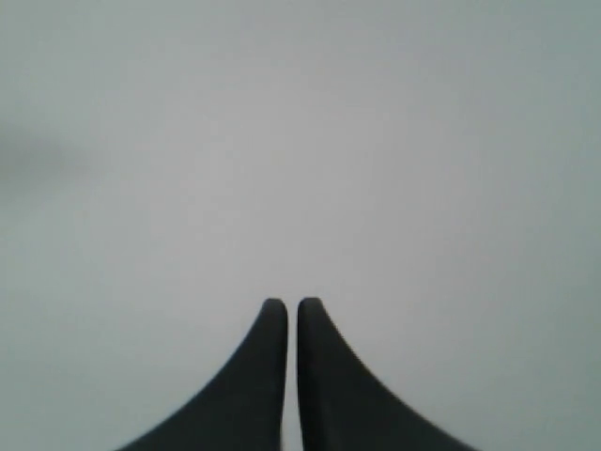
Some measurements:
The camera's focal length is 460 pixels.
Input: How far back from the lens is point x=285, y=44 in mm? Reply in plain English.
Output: Approximately 373 mm.
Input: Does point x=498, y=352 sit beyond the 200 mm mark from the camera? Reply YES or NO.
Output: YES
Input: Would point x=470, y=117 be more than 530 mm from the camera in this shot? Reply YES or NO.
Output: NO
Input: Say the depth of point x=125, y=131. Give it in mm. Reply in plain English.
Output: Maybe 375 mm.
